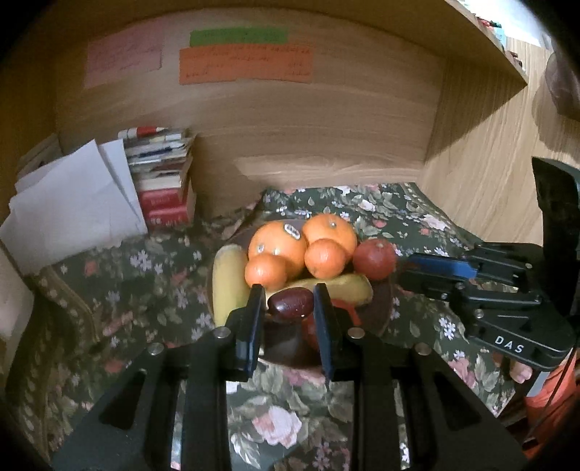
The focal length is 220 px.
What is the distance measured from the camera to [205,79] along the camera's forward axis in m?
0.257

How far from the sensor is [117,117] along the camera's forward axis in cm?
23.7

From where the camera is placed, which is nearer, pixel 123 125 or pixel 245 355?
pixel 245 355

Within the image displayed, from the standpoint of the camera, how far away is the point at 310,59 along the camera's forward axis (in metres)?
0.275

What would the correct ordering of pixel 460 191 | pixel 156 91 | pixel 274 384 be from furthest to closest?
pixel 460 191, pixel 156 91, pixel 274 384

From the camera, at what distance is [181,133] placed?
0.862 feet

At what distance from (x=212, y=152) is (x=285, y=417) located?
0.367 meters

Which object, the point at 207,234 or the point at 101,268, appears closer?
the point at 101,268

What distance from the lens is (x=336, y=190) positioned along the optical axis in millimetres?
414

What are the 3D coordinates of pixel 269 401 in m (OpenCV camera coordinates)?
(-0.017, 0.131, 0.138)

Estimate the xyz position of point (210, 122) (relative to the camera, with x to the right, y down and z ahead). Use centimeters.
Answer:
(-12.6, -17.6, 30.4)

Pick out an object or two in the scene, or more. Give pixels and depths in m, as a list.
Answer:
- bowl (384, 308): 0.202 m
- floral cloth (152, 286): 0.212 m
- plum (290, 303): 0.111 m

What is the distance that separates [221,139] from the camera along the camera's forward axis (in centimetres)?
32.8

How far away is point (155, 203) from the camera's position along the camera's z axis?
0.841 feet

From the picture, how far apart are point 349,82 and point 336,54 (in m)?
0.057

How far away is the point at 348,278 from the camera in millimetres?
205

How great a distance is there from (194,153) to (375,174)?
14.47 inches

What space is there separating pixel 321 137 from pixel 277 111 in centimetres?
9.5
